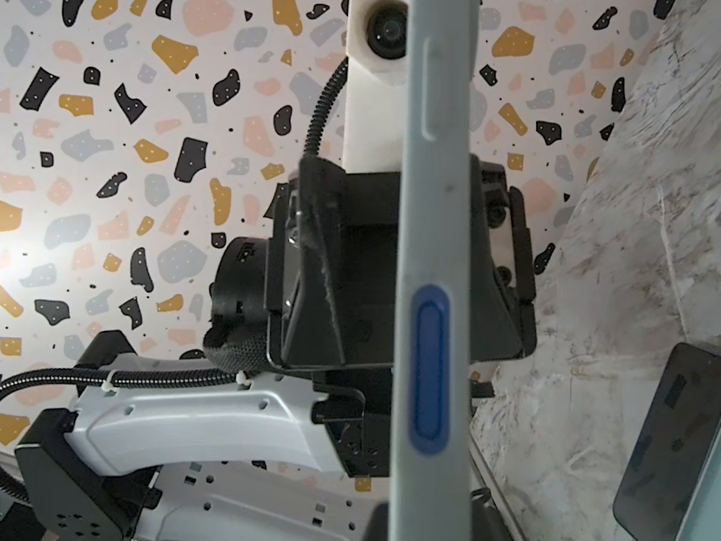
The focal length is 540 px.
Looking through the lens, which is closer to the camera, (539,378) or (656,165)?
(656,165)

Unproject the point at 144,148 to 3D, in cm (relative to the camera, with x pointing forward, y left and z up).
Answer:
(74.0, 27.6, 15.2)

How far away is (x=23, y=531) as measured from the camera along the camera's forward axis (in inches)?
35.13

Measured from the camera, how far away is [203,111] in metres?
0.73

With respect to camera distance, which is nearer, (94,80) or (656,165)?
(656,165)

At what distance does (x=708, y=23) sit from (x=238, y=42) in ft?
1.92

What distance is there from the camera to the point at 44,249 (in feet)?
2.48

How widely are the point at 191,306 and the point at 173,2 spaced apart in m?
0.37

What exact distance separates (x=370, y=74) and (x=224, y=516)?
36.3cm

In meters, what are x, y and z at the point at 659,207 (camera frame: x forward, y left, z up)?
(0.533, -0.315, 0.062)

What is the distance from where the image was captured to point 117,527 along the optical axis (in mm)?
428

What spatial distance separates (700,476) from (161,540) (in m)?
0.40

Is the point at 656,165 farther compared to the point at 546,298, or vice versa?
the point at 546,298

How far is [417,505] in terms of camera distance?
0.07 metres

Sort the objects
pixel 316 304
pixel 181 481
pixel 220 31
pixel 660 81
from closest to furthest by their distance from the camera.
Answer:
pixel 316 304 → pixel 181 481 → pixel 660 81 → pixel 220 31

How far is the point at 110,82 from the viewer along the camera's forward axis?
2.372 feet

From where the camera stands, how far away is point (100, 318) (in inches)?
30.50

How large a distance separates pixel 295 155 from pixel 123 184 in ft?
0.73

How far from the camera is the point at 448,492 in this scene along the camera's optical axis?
2.80 inches

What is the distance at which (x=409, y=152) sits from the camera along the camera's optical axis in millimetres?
81

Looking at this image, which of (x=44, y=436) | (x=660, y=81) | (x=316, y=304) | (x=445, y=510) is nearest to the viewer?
(x=445, y=510)

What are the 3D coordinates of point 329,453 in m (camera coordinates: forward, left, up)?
(0.342, 0.016, -0.101)

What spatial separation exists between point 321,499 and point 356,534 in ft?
0.13
